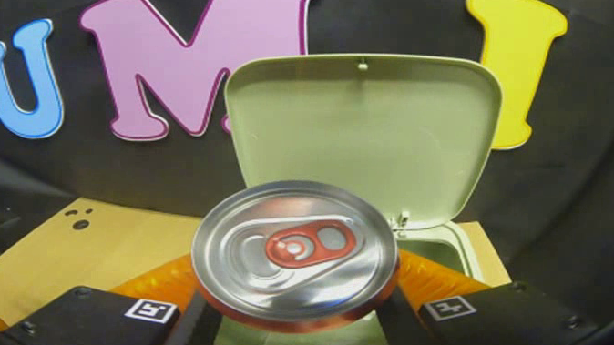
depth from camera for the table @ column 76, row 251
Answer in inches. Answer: 18.5
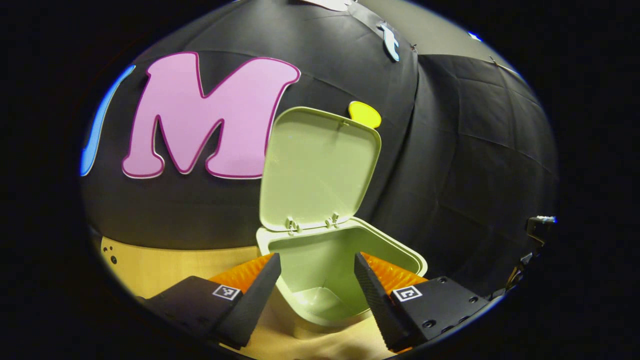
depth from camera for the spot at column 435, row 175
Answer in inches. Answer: 24.5
